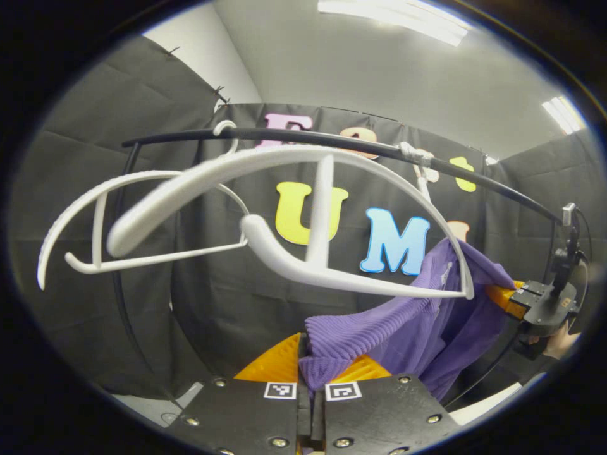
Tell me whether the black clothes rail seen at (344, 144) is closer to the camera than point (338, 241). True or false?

True

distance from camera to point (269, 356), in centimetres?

Approx. 9.4 cm

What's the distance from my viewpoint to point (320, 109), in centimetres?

Approx. 106.0 cm

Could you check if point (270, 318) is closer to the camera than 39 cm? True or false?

False

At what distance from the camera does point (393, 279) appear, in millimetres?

Approx. 883 mm

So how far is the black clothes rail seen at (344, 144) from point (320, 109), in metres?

Approx. 1.098 m

